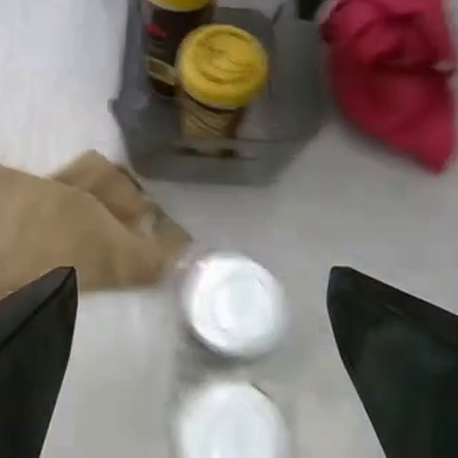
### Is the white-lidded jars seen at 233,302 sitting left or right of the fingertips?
right

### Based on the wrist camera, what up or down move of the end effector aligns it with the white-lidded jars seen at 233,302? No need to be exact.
down: 57 millimeters

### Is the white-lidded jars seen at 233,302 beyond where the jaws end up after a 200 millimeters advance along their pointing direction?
no

